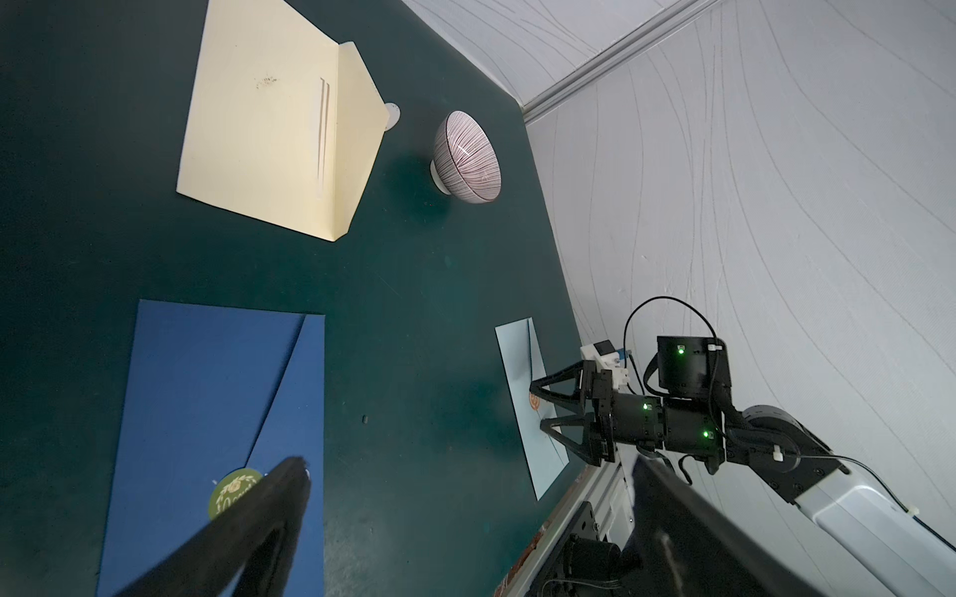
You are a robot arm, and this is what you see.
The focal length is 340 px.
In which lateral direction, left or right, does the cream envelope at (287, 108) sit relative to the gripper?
left

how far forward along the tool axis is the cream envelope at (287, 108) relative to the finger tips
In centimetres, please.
approximately 27 cm

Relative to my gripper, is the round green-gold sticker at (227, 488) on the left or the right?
left

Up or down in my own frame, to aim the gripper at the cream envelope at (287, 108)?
up

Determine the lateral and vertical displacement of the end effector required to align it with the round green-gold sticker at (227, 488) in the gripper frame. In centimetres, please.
15 cm left, 10 cm down

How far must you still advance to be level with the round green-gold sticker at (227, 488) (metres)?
approximately 0.06 m

